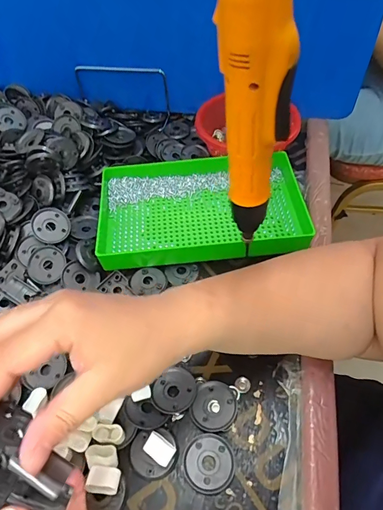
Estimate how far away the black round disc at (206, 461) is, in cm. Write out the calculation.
Endpoints: (209, 433), (209, 495)
Actual size ≈ 5.2 cm
Size in pixels = 495 - 433 = 62 px
Focal length ≈ 370 px
Distance from the camera = focal length × actual size / size in pixels = 370 × 5.2 / 62 = 31.0 cm
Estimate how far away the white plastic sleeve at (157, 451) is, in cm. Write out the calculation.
Endpoints: (147, 439), (171, 459)
Actual size ≈ 2.7 cm
Size in pixels = √((171 - 147)² + (459 - 439)²) = 31 px
Distance from the camera = focal length × actual size / size in pixels = 370 × 2.7 / 31 = 32.2 cm
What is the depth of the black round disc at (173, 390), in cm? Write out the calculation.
Endpoints: (173, 367), (173, 414)
Actual size ≈ 4.5 cm
Size in pixels = 414 - 367 = 47 px
Distance from the camera = focal length × actual size / size in pixels = 370 × 4.5 / 47 = 35.4 cm
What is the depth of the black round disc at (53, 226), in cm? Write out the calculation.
Endpoints: (31, 226), (70, 226)
Actual size ≈ 4.8 cm
Size in pixels = 70 - 31 = 39 px
Distance from the camera = focal length × actual size / size in pixels = 370 × 4.8 / 39 = 45.5 cm
